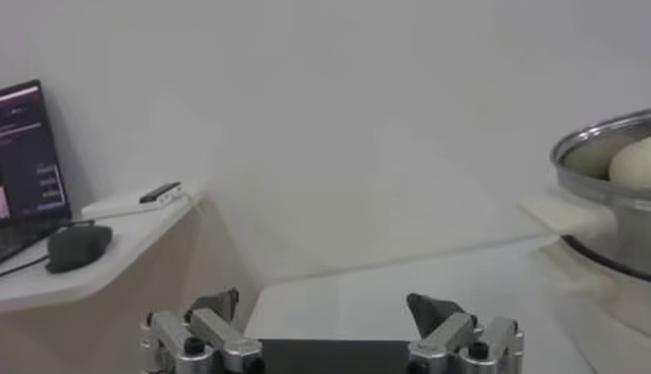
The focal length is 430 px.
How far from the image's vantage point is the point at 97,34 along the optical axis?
0.72 m

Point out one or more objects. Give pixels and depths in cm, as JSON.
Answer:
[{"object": "dark mouse", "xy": [80, 246], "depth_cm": 50.8}]

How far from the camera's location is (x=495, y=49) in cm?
66.6

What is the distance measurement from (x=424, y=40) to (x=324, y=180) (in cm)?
27.3

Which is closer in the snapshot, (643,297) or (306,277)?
(643,297)

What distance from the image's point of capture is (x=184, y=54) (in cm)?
71.4

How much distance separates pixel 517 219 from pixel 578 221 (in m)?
0.40

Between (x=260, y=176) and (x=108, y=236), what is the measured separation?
27.3 centimetres

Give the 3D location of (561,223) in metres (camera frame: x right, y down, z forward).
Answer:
(0.187, 0.029, 0.349)

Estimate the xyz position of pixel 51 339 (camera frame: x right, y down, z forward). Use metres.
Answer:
(-0.589, 0.327, 0.892)

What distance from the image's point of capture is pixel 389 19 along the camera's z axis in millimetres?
670

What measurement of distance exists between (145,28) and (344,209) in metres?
0.45

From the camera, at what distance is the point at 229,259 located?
79.7cm

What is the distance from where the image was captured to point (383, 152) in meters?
0.72

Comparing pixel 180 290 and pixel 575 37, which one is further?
pixel 180 290

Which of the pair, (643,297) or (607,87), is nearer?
(643,297)

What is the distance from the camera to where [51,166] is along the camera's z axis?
2.482 feet

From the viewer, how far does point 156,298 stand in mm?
837
